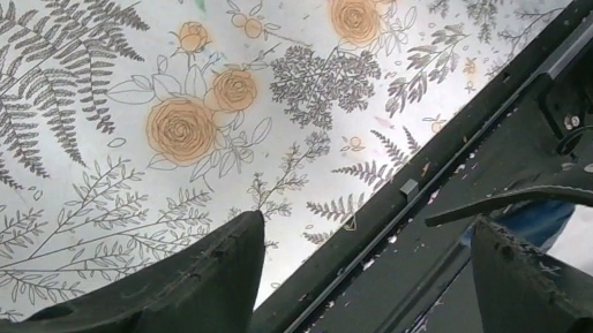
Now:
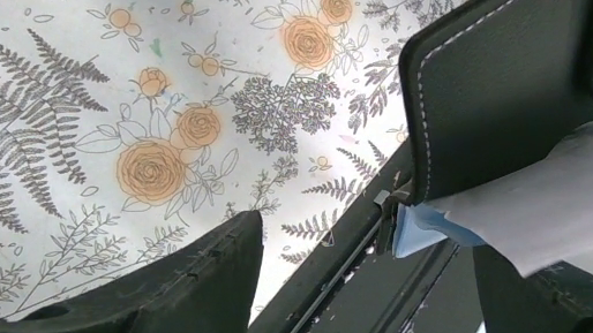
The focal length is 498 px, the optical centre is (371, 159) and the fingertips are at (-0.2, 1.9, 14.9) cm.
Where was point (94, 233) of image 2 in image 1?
[116, 187]
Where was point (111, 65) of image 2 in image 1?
[152, 13]
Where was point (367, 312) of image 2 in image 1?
[382, 302]
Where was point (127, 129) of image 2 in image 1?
[162, 83]
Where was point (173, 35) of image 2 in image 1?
out of view
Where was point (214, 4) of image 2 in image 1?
out of view
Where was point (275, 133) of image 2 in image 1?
[311, 106]
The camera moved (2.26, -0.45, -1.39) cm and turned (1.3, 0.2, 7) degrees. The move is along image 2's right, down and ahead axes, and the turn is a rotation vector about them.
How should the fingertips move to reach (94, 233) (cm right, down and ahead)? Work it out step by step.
In image 1: (116, 187)
Lens distortion: small, but there's too little parallax to triangulate reliably
Estimated depth ≈ 28.6 cm
Right of the camera ≈ -16.1 cm
Down from the camera ≈ 4.3 cm
From the fingertips = (right, down, depth) − fingertips = (-16.1, 4.3, 28.6) − (-0.2, 1.9, 14.9) = (-15.9, 2.4, 13.7) cm
Between the fingers? no
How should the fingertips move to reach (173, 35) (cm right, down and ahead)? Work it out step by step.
In image 1: out of view, so can't triangulate
Estimated depth ≈ 32.6 cm
Right of the camera ≈ -13.1 cm
Down from the camera ≈ -8.2 cm
From the fingertips = (right, down, depth) − fingertips = (-13.1, -8.2, 32.6) − (-0.2, 1.9, 14.9) = (-12.9, -10.1, 17.7) cm
Between the fingers? no
